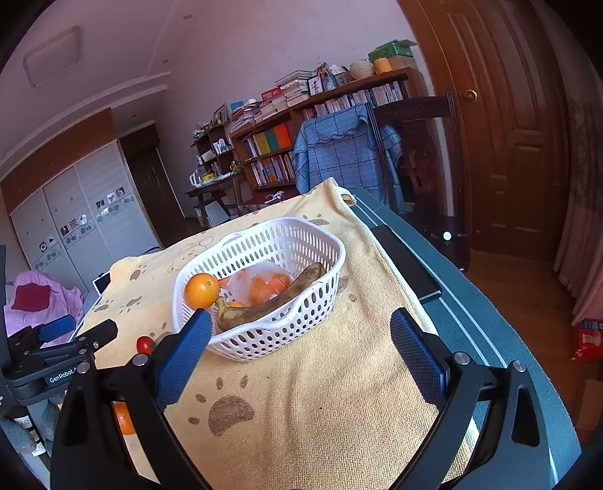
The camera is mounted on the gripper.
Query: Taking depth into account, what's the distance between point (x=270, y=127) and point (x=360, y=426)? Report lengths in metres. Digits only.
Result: 1.905
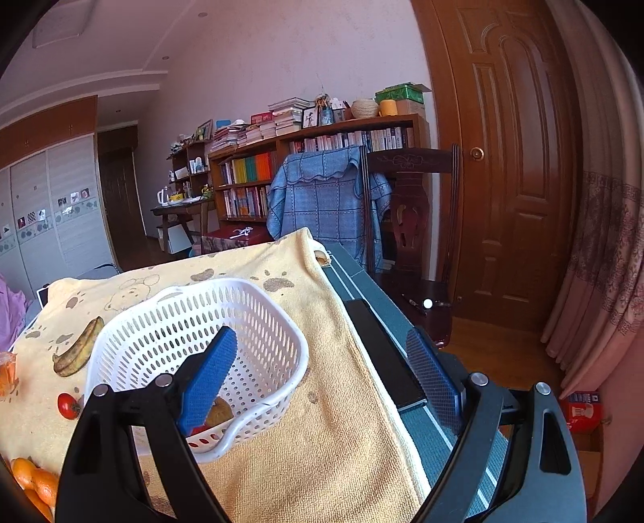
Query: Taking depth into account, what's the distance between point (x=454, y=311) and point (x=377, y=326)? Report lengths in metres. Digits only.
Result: 1.293
